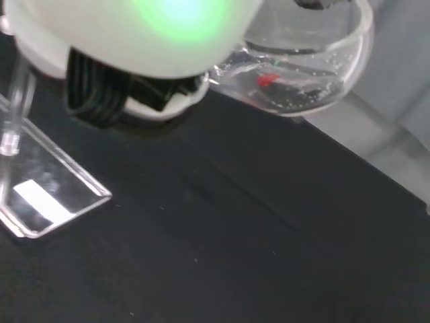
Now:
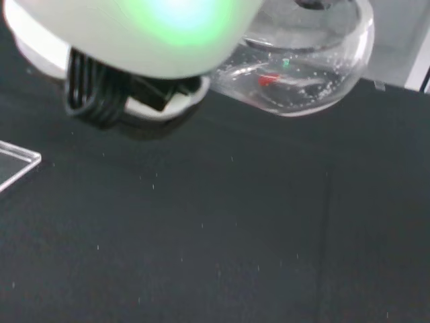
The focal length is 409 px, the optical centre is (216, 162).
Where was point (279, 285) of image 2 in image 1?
out of view
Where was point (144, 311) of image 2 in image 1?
out of view
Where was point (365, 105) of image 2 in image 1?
[414, 229]
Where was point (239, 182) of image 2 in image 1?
[276, 279]
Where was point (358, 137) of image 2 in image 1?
[399, 265]
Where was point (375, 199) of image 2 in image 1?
out of view
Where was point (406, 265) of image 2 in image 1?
out of view
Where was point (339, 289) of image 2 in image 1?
out of view
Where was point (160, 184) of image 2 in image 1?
[205, 256]
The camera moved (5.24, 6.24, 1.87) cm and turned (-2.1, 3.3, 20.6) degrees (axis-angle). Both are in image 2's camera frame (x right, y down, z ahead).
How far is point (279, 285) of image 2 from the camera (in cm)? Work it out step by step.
In image 1: out of view, so can't triangulate
Depth ≈ 32.4 cm
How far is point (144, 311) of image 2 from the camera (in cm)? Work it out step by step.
In image 1: out of view, so can't triangulate
Depth ≈ 28.7 cm
